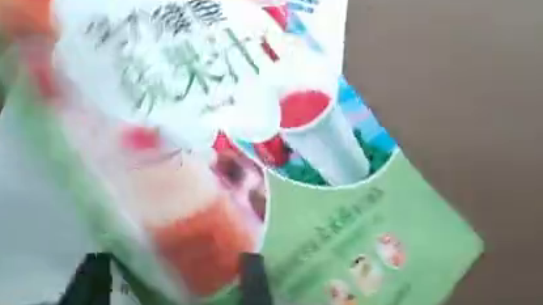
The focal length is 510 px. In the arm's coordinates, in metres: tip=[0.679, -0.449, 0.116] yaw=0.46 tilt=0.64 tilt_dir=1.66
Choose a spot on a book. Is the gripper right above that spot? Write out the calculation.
Book: pixel (202, 251)
Spot straight below the gripper: (152, 295)
Gap right in the image: about 0.021 m
Gap up in the image: about 0.019 m
Image right, in the arm's axes = (cos(yaw), sin(yaw)) = (cos(0.46), sin(0.46)) = (0.896, 0.444)
Image up, in the arm's axes = (-sin(yaw), cos(yaw)) = (-0.444, 0.896)
Move = gap right * image right + gap up * image up = 0.021 * (0.896, 0.444) + 0.019 * (-0.444, 0.896) = (0.010, 0.026) m
Target = tip + move = (0.679, -0.449) + (0.010, 0.026) = (0.689, -0.423) m
Length of the move = sqrt(0.010^2 + 0.026^2) = 0.028 m
Lined up (within 0.02 m)? 0.028 >= 0.02, so no
